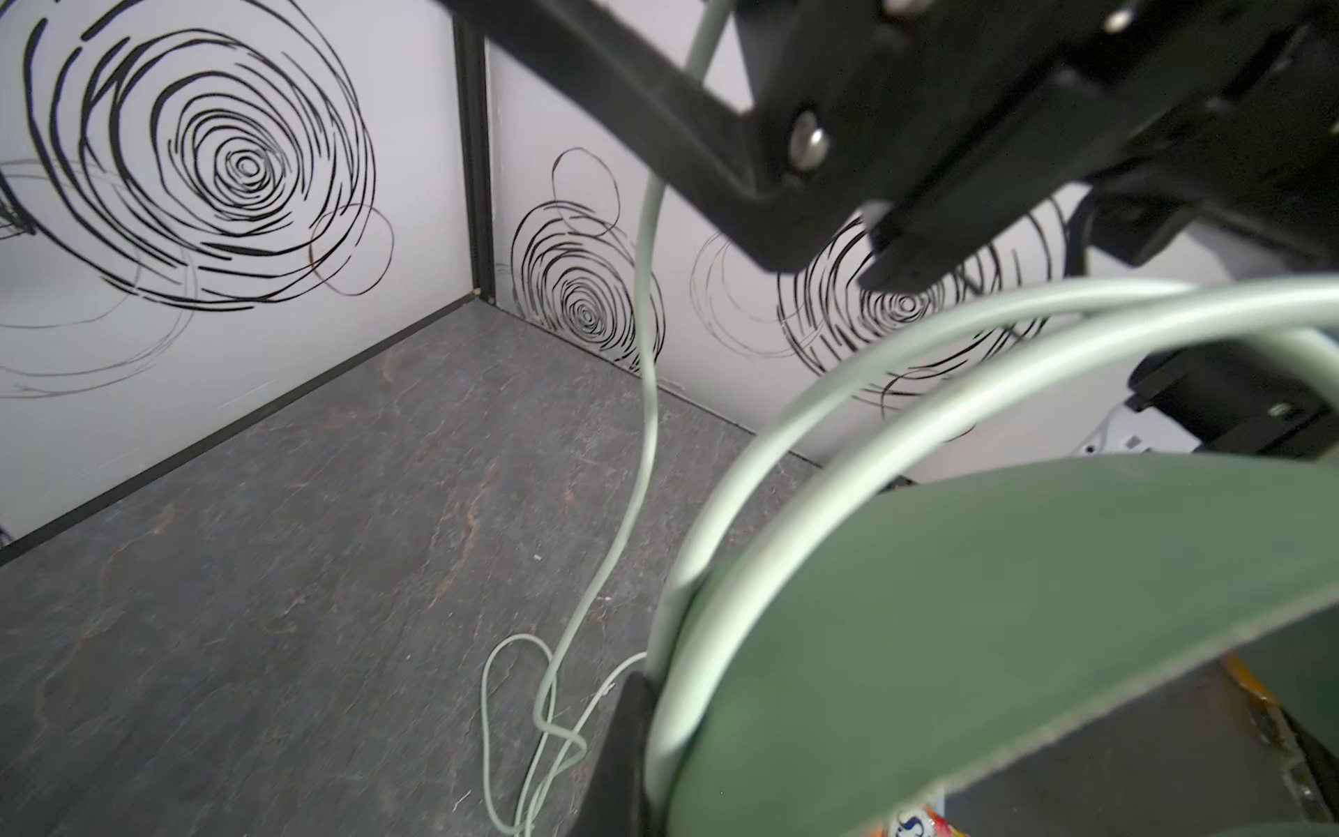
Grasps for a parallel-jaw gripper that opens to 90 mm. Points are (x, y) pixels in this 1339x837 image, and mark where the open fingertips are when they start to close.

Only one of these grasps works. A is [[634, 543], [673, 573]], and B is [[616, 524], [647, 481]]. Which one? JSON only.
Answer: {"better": "B", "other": "misses"}

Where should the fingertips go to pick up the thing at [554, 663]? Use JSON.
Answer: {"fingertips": [[614, 495], [647, 522]]}

